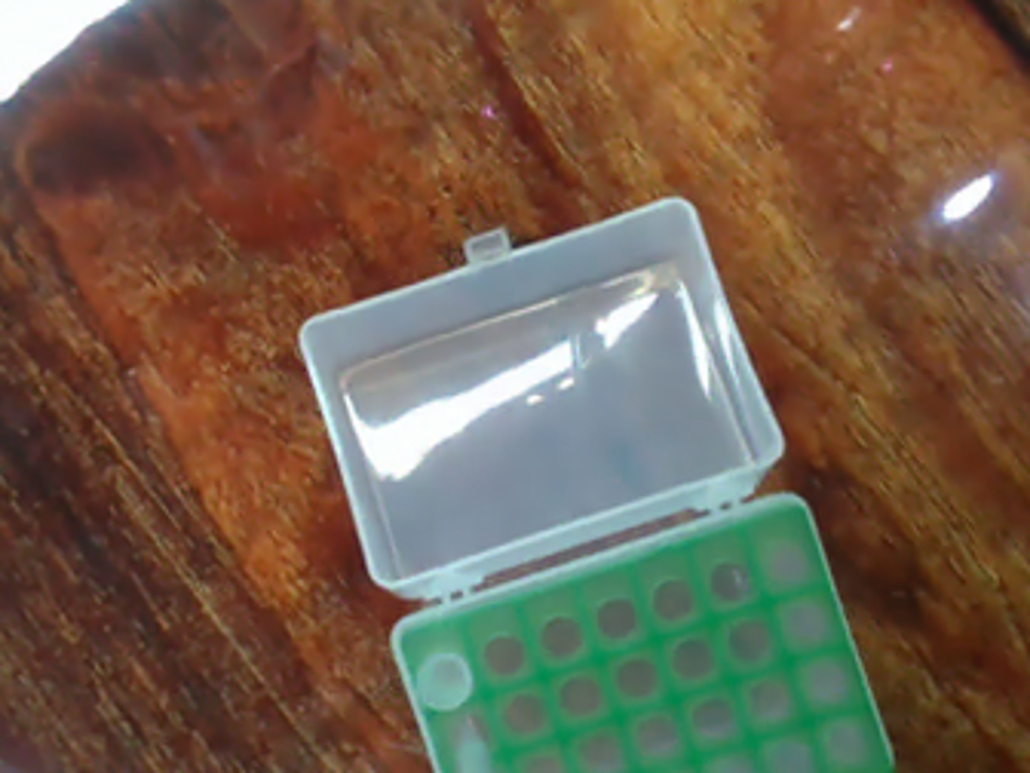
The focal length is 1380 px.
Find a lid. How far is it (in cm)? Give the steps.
Location: (537, 391)
Endpoints: (339, 457), (735, 327)
Size in pixels = sqrt((735 - 339)^2 + (457 - 327)^2) = 417 px
Real size ≈ 15.8 cm
Depth = focal length * real size / size in pixels = 1380 * 15.8 / 417 = 52.3 cm
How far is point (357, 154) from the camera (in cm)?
54.8
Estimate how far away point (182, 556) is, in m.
0.555
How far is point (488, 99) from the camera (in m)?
0.547
